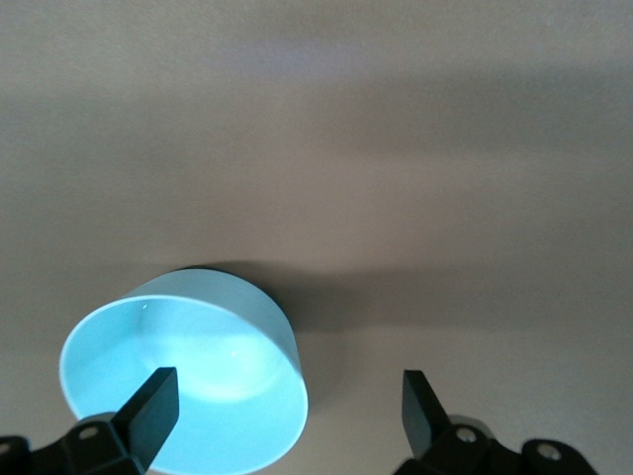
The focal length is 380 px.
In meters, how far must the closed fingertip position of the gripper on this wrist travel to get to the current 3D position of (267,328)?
0.024

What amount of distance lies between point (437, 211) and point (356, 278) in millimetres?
54

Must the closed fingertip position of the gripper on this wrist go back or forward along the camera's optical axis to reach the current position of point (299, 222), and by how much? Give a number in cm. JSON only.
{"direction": "forward", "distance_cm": 2.8}

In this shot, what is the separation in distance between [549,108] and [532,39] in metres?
0.029

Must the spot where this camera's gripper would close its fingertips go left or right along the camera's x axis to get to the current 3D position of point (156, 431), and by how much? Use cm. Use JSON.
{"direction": "left", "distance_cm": 4.5}

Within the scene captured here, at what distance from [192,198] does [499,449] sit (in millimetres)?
162

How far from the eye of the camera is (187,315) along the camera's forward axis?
0.218 meters

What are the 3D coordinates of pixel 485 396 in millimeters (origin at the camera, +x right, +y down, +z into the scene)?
(101, 96, 231)

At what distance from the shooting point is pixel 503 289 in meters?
0.200

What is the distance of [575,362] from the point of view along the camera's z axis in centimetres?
21.6

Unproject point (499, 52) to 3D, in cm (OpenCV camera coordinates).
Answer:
(7.4, -7.6, 15.4)

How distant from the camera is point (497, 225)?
0.608 ft

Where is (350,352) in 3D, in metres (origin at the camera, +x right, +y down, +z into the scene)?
(0.018, 0.067, 0.224)

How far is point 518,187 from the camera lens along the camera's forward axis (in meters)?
0.177

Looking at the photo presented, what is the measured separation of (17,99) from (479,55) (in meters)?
0.206

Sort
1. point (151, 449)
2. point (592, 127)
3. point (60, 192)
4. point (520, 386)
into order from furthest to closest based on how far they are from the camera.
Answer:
point (520, 386) > point (60, 192) > point (592, 127) > point (151, 449)

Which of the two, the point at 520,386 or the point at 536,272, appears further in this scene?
the point at 520,386

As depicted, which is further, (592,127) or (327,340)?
(327,340)

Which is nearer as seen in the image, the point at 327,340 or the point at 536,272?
the point at 536,272

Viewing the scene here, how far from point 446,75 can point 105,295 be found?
0.694ft

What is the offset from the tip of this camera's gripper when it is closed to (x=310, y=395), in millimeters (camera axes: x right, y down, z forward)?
(5, 39, 77)

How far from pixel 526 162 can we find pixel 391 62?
76 mm

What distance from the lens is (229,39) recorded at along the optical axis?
159 mm

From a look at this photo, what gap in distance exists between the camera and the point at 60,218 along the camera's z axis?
0.199 metres

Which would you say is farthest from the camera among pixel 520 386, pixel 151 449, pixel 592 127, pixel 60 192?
pixel 520 386

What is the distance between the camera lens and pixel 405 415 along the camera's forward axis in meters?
0.142

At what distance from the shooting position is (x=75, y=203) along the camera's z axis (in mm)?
195
